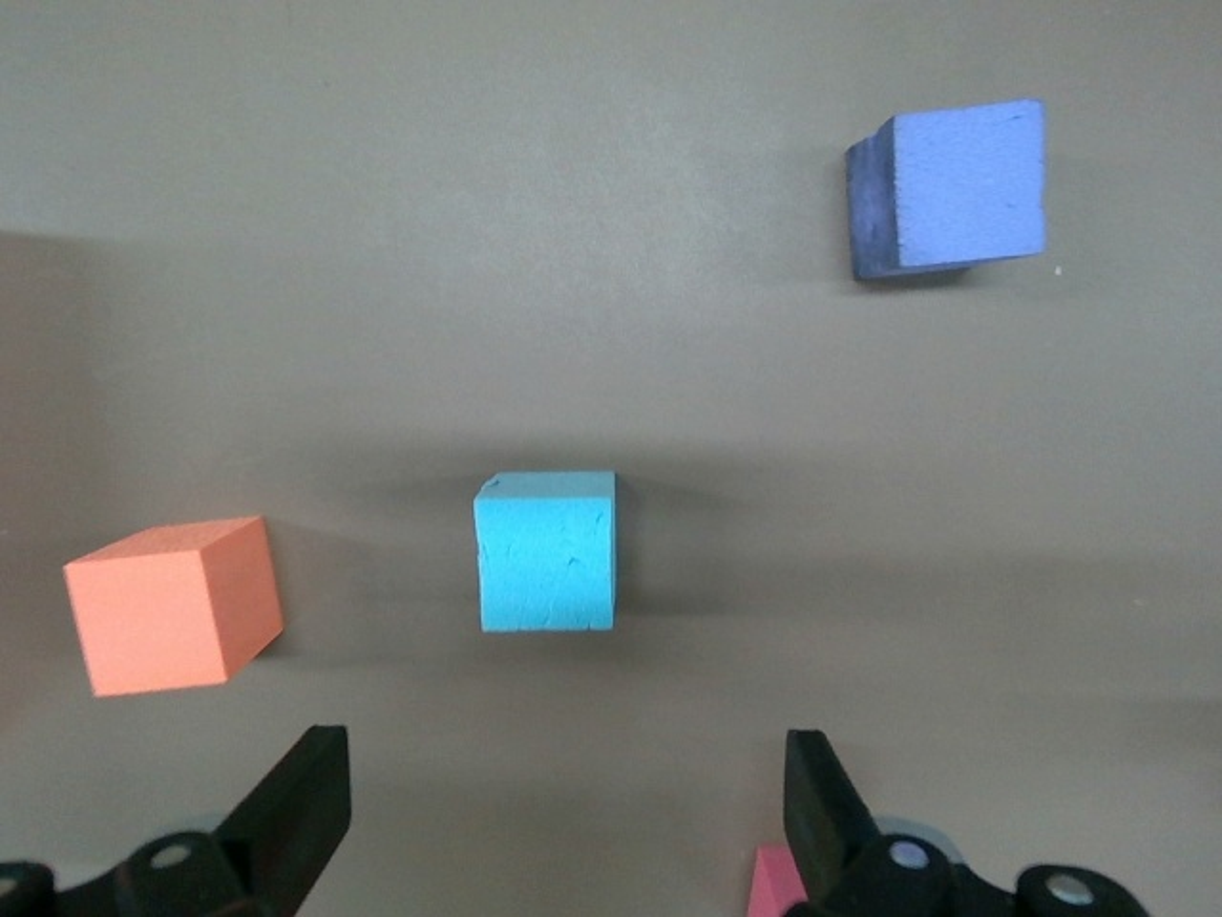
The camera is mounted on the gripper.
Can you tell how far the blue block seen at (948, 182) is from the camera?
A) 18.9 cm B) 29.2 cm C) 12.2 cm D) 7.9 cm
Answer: B
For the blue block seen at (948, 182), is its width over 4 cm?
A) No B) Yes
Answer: B
